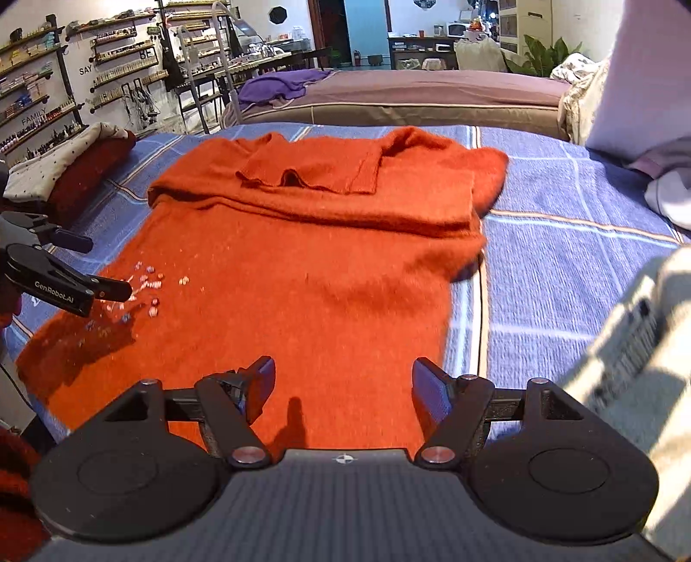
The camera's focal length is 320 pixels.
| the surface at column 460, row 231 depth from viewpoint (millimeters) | 288 |
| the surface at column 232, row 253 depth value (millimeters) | 323 |
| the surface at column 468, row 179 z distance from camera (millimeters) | 332 |
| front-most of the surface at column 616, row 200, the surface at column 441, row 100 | surface at column 616, row 200 |
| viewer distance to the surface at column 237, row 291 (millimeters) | 284 |
